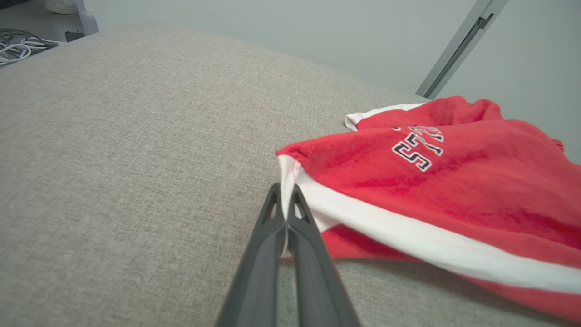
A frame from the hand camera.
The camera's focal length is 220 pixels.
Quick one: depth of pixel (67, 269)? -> Approximately 9.6 centimetres.
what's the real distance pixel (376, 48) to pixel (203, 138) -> I'd say 58.0 centimetres.
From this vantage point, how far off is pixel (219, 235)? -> It's about 12.0 centimetres away.
